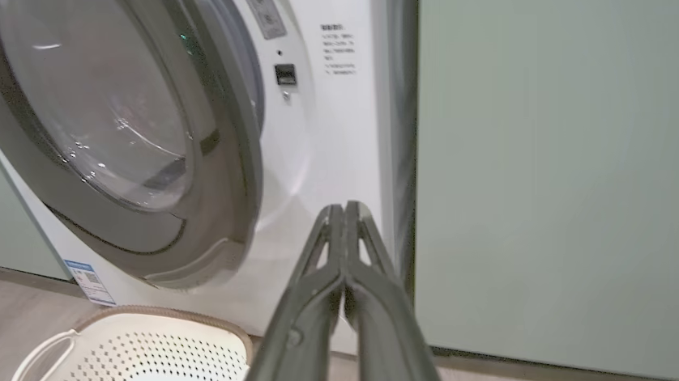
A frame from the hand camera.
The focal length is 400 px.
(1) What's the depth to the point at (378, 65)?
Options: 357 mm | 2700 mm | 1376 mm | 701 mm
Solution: 357 mm
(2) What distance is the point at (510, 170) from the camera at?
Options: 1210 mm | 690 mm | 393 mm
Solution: 393 mm
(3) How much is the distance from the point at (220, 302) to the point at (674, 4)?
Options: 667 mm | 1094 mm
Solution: 667 mm
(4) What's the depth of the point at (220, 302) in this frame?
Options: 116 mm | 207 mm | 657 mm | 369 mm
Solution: 657 mm
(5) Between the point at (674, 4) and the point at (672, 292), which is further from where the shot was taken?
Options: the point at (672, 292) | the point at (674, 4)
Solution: the point at (672, 292)
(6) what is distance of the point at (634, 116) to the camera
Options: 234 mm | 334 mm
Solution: 334 mm
